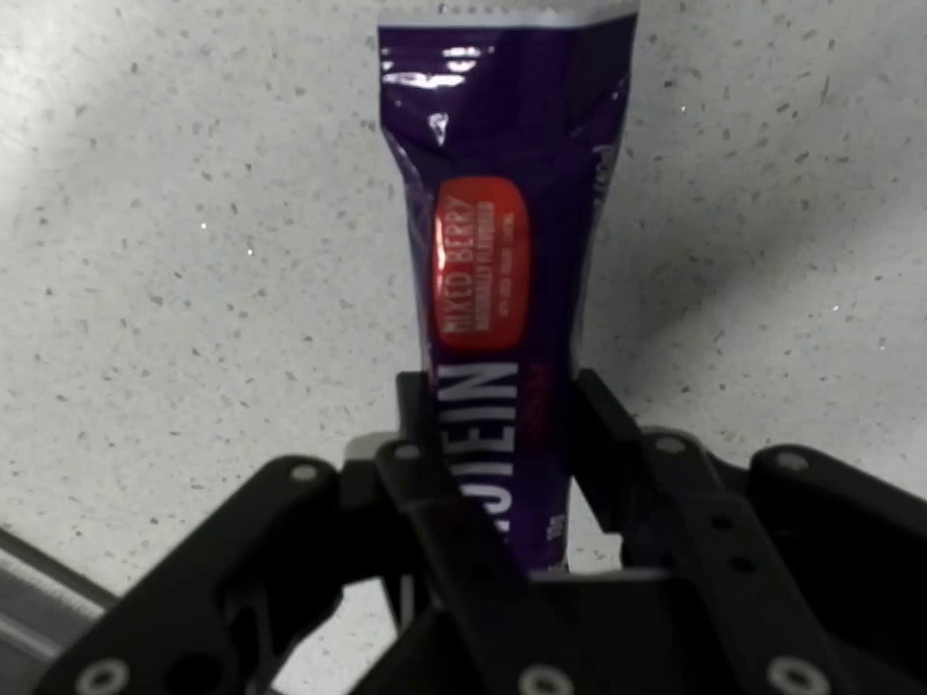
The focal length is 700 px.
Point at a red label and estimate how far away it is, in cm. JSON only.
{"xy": [481, 254], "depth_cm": 13.6}
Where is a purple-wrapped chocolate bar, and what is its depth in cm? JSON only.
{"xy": [506, 80], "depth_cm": 12.3}
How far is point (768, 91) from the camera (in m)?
0.19
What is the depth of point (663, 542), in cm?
10.5
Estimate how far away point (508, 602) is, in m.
0.08
